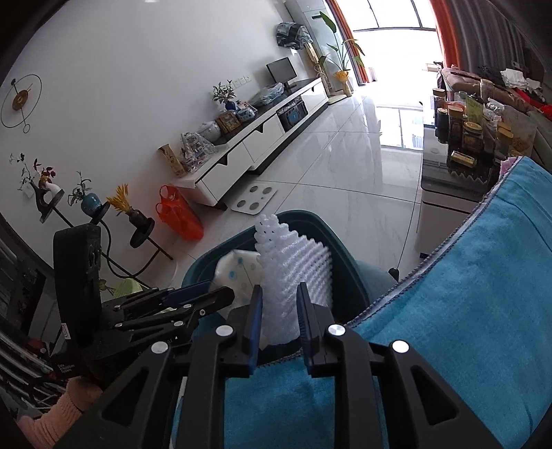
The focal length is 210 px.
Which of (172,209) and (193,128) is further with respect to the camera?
(193,128)

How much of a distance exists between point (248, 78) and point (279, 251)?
2.226m

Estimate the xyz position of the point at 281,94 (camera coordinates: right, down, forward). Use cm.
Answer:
(3.3, -146.7, 179.6)

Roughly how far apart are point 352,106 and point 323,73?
673 millimetres

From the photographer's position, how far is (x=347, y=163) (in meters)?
1.368

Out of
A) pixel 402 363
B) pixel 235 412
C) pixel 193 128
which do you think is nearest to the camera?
pixel 402 363

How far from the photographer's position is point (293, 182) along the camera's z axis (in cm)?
144.3

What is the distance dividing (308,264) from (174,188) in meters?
1.464

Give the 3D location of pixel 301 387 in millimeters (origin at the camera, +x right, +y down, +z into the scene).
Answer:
(12, 78, 92)

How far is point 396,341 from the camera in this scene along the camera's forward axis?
6.7 centimetres

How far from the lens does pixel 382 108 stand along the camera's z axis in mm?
1780

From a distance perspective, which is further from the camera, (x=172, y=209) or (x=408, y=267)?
(x=172, y=209)

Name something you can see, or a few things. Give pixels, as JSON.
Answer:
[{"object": "cup", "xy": [242, 269]}, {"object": "white foam net", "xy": [293, 263]}]

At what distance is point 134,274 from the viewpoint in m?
1.332

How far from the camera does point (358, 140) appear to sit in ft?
4.972

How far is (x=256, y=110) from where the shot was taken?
1.655m

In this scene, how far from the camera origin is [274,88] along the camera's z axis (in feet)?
5.667

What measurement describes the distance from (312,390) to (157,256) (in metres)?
1.652
